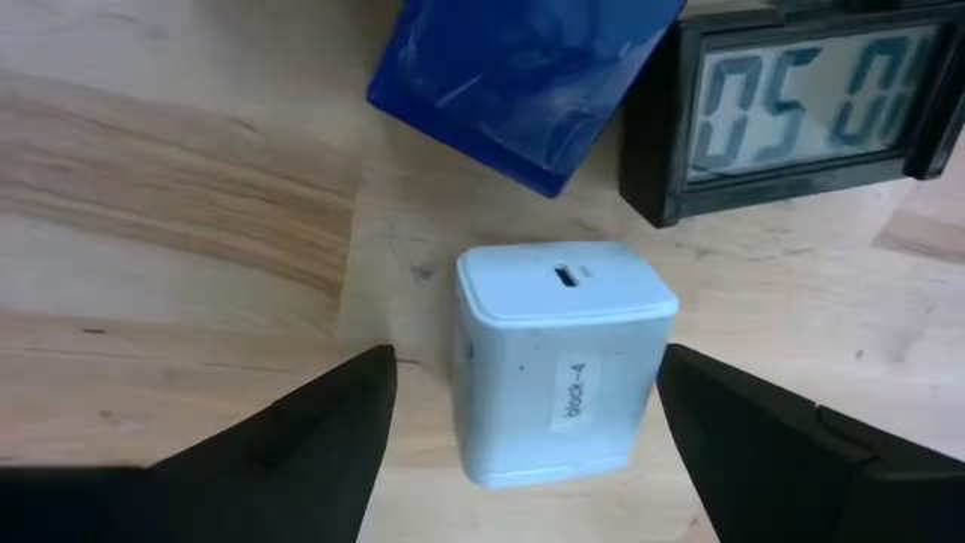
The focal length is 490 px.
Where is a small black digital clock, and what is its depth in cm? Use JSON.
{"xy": [795, 100], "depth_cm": 8.0}
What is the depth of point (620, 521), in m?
0.169
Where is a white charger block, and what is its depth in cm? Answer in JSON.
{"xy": [567, 303], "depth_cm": 8.2}
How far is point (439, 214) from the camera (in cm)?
9.1
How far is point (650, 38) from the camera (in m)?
0.065
